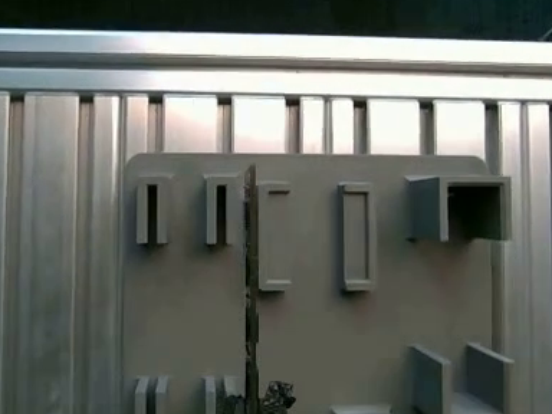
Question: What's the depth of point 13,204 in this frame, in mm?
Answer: Around 305 millimeters.

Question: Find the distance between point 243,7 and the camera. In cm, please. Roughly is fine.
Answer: It's roughly 113 centimeters from the lens.

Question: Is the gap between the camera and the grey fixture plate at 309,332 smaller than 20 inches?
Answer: yes

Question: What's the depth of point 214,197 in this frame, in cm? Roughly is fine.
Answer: The depth is 30 centimeters.

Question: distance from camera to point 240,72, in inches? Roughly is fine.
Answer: Point 240,72 sits about 13 inches away.

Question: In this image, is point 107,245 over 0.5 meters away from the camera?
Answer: no

